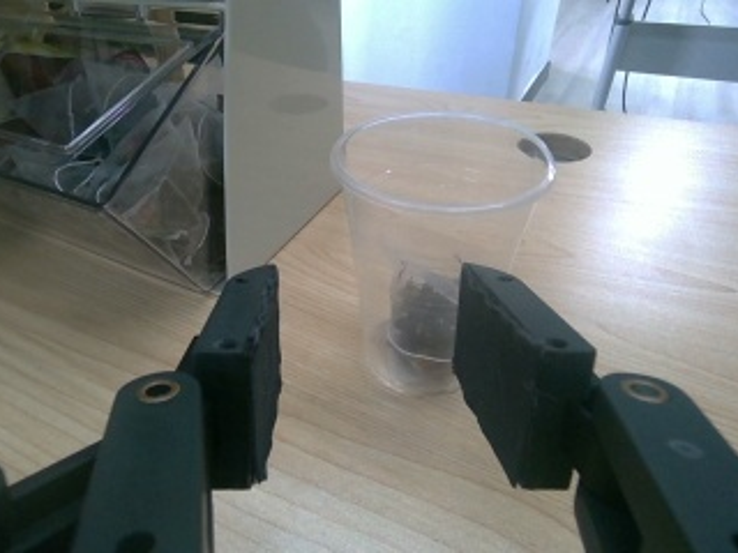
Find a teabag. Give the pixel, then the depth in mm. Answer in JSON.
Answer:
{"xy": [420, 312], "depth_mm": 177}

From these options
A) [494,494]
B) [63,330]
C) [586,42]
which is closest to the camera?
[494,494]

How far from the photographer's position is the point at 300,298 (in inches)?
9.79

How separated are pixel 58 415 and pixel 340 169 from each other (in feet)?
0.495

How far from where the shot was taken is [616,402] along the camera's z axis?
0.069m

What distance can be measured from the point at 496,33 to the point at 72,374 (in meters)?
1.731

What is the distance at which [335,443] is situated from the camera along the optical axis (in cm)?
18.6

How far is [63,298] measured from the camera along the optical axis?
9.71 inches

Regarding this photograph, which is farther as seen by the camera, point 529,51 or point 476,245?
point 529,51

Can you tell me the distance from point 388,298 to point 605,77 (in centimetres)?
173.7

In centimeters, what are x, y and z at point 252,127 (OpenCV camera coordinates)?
(-5.3, -6.7, 22.3)

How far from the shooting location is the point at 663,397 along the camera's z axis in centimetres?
7.0

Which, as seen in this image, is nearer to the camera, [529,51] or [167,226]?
[167,226]

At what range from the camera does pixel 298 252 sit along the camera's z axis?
278 millimetres

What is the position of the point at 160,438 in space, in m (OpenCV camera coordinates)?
(-0.025, 0.019, 0.058)

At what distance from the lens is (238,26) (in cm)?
19.6

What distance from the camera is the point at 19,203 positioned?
255mm
